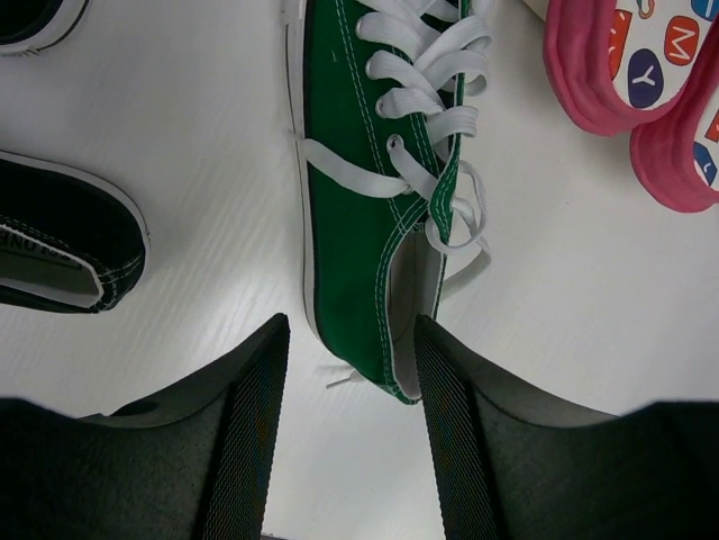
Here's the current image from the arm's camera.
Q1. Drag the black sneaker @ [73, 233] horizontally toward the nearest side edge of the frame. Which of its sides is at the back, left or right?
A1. right

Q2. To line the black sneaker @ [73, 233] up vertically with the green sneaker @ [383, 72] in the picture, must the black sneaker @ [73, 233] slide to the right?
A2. yes

